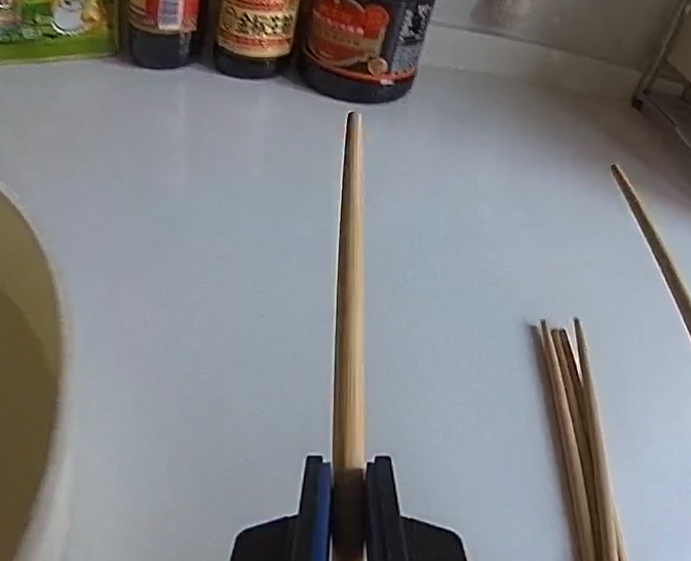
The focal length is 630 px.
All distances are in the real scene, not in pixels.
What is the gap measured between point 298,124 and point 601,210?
9.51 inches

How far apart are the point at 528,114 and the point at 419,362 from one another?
329 millimetres

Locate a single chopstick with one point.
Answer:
(350, 297)

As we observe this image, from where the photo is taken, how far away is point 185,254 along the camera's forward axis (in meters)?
0.34

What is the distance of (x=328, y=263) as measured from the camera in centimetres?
35.7

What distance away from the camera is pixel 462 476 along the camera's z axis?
0.902ft

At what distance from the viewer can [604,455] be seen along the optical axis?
0.936 ft

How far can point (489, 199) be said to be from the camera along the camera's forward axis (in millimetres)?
435

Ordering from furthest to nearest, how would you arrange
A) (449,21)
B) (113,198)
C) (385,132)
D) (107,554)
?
(449,21) > (385,132) > (113,198) > (107,554)

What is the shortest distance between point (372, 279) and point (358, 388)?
0.713 ft

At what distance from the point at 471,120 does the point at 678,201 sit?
20.2cm

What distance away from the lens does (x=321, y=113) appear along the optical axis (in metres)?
0.47

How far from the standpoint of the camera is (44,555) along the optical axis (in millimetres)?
157

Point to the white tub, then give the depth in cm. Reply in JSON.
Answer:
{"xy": [39, 348], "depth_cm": 24.8}

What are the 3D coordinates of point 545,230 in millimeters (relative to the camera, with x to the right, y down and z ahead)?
(140, -36, 425)

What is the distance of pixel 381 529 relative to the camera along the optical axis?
9.5 centimetres

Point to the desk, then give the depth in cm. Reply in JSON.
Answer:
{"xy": [195, 267], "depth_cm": 33.5}

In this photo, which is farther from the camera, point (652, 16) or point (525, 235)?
point (652, 16)

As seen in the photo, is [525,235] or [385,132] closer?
[525,235]

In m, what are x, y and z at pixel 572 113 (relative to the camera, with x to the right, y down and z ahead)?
(0.222, -0.167, 0.576)
